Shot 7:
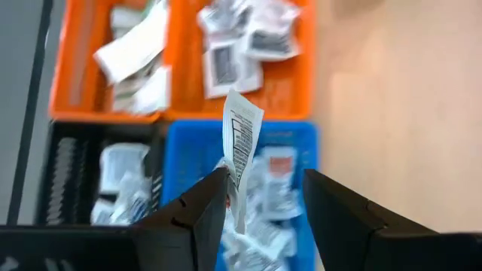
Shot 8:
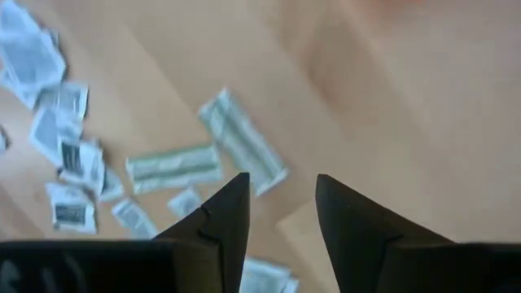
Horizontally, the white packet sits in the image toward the left.
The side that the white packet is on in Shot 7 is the left.
